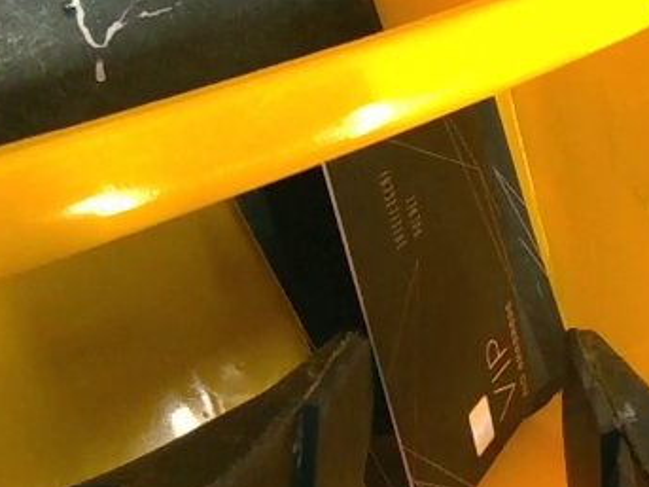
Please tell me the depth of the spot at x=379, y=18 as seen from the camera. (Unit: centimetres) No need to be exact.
Close to 17 centimetres.
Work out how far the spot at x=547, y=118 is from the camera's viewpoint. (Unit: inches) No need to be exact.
Its depth is about 7 inches.
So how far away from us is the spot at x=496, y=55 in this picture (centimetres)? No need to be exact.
Looks like 9 centimetres.
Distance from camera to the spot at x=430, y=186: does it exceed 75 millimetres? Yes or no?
Yes
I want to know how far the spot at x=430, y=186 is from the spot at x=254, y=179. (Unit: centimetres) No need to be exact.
7 centimetres or so.
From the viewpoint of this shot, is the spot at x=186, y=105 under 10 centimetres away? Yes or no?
Yes
